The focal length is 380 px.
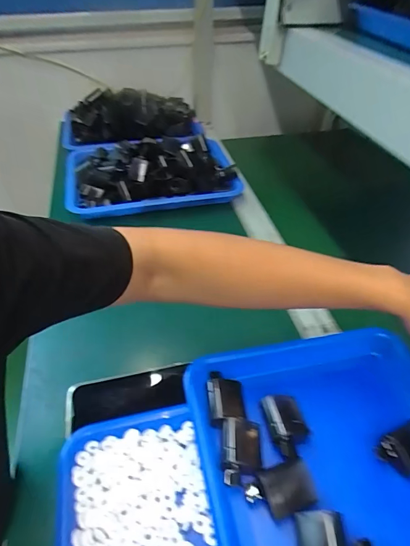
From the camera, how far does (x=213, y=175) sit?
2.472ft

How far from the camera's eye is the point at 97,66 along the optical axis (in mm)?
954

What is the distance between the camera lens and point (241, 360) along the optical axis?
40.4 cm

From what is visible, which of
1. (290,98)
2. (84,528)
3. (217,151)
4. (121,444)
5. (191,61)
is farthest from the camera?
(290,98)

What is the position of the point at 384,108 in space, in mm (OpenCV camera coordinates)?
(211, -193, 442)

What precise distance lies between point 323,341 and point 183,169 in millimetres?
465

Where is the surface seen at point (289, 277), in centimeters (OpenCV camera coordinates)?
(7.4, 0.4, 32.9)

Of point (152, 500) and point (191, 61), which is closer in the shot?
point (152, 500)

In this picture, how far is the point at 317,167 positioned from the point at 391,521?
74.5 centimetres

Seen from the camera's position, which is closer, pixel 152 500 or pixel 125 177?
pixel 152 500

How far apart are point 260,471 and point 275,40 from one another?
0.587 m

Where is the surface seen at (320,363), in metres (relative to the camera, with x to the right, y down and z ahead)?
(0.128, 0.100, 0.417)

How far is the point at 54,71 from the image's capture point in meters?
0.962

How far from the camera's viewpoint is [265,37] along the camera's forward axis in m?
0.582

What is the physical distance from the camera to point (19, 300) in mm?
285

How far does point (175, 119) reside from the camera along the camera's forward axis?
92.6 cm

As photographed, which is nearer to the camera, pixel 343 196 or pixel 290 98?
pixel 343 196

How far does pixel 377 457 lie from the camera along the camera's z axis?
34.4cm

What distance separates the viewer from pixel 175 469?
361mm

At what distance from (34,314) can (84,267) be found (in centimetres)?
5.5

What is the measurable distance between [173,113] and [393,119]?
2.012 ft

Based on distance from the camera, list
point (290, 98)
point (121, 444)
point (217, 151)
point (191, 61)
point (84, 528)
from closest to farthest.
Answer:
point (84, 528), point (121, 444), point (217, 151), point (191, 61), point (290, 98)

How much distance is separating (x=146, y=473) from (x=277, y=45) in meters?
0.606
